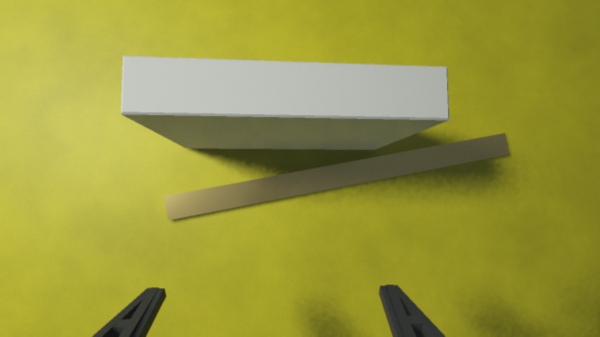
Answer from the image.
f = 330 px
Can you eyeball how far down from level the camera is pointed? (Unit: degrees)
~83°
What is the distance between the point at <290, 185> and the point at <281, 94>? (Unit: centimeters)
~9.9 cm
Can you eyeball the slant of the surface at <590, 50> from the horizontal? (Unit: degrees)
~0°
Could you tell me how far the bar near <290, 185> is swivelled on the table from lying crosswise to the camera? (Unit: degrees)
~11°
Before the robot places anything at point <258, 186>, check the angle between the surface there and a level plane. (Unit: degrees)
~0°
